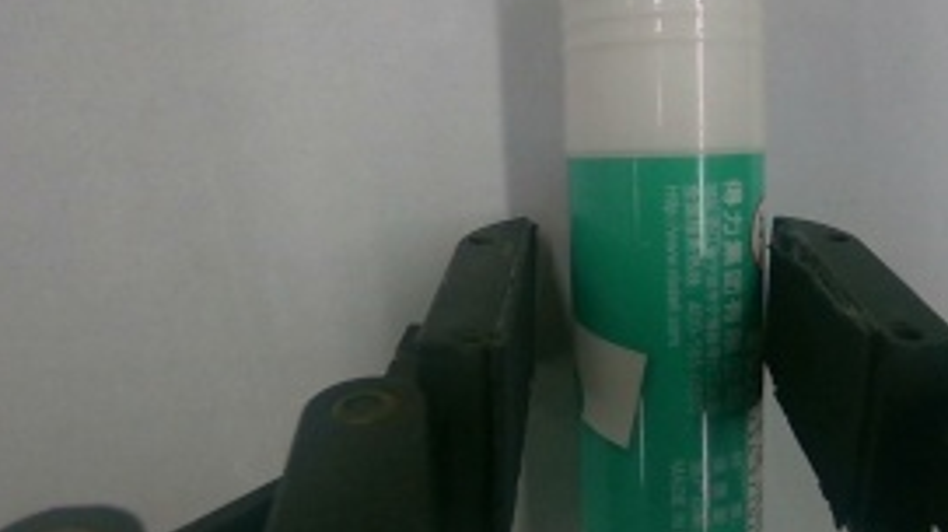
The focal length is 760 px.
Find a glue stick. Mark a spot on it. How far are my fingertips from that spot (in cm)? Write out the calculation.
Where the fingertips would meet: at (643, 281), depth ≈ 11.2 cm
Glue stick: at (662, 57), depth ≈ 7.6 cm
Ahead = object depth - fingertip depth = 7.6 - 11.2 = -3.6 cm
Right of the fingertips ≈ -0.1 cm
Down from the fingertips ≈ -2.4 cm
Straight-line distance = √(ahead² + right² + down²) = √((-3.6)² + (-0.1)² + (-2.4)²) = 4.3 cm
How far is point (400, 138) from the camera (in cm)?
10.5
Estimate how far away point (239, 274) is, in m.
0.10
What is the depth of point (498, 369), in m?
0.07
